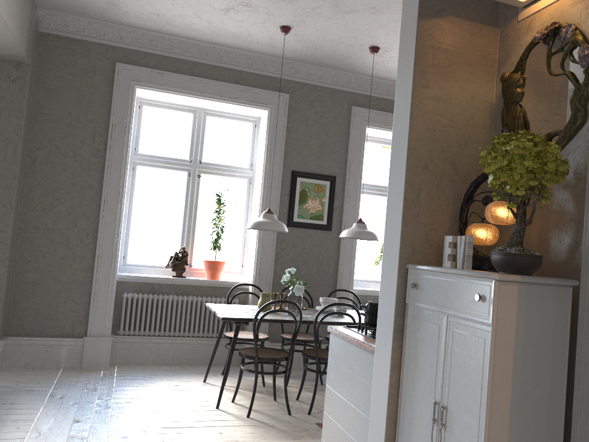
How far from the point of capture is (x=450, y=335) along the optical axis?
6.75ft

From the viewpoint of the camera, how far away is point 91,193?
17.2 ft

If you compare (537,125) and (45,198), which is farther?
(45,198)

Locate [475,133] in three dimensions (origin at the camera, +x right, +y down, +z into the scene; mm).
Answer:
(885, -429, 2562)

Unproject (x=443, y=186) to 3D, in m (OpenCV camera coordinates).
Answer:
(0.71, -0.17, 2.50)

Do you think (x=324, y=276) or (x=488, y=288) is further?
(x=324, y=276)

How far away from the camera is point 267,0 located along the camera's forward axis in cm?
436

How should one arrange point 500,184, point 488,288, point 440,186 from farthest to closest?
1. point 440,186
2. point 500,184
3. point 488,288

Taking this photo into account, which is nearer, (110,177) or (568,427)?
(568,427)

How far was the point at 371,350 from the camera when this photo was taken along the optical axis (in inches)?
106

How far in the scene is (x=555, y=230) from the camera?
2126 mm

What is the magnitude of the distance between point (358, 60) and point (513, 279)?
4112 mm

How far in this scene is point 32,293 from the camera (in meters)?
5.07

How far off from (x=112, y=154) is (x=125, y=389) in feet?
7.27

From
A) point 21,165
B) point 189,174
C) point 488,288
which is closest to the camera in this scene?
point 488,288

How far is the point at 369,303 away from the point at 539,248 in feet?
3.96

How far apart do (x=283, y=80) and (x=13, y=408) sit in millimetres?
3929

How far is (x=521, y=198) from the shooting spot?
2.07 meters

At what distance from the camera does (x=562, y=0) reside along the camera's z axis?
2.21 metres

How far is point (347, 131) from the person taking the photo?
6.02 metres

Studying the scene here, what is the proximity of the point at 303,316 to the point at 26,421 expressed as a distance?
2.21 meters

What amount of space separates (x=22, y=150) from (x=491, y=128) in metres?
4.20

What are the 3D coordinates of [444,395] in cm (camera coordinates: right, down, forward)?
(59, 68, 205)
